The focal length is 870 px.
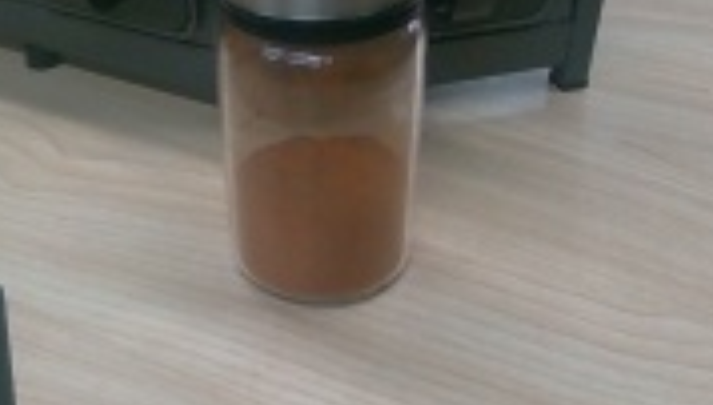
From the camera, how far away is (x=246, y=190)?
10.35 inches

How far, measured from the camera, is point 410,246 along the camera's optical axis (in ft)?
0.951

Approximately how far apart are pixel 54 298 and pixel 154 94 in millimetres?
136

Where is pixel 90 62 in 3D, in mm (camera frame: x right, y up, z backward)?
(-121, 63, -394)

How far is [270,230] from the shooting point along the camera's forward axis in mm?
264

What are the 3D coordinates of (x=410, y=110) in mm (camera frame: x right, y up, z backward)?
(15, 26, -252)

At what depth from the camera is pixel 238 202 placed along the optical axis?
0.270 m

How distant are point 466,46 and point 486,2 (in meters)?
0.035

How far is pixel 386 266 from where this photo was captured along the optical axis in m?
0.278

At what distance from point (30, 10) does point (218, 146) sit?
11.7cm

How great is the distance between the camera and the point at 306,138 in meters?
0.243

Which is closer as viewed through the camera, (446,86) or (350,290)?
(350,290)

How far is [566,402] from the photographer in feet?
0.811

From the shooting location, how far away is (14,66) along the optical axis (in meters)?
0.403

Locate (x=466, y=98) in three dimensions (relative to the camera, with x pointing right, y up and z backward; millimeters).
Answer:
(47, 45, -387)

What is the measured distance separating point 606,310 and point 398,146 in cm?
8.7

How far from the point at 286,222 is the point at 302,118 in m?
0.036

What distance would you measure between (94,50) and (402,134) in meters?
0.192

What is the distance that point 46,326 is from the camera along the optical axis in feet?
0.866

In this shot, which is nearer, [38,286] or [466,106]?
[38,286]
